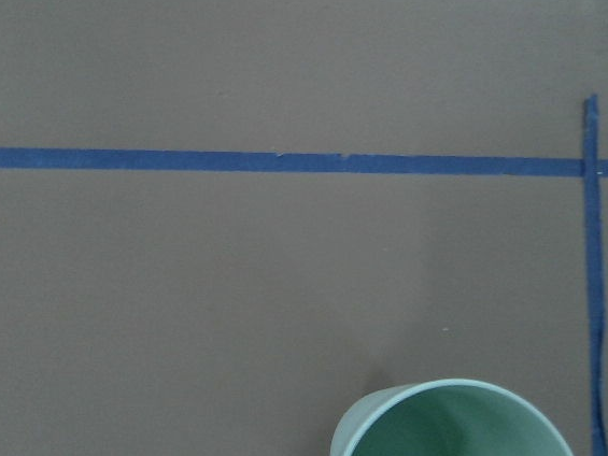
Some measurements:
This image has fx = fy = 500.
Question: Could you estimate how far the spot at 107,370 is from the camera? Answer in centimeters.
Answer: Looks like 23.5 centimeters.

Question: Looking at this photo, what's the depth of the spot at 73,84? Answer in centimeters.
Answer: Estimated at 24.5 centimeters.

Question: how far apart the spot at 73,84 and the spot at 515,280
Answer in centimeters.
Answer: It's about 24.3 centimeters.

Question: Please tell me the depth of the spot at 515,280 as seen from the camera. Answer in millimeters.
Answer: 259 millimeters from the camera.

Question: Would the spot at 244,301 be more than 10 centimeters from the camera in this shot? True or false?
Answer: True.

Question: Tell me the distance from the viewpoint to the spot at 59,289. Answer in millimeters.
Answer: About 236 millimeters from the camera.

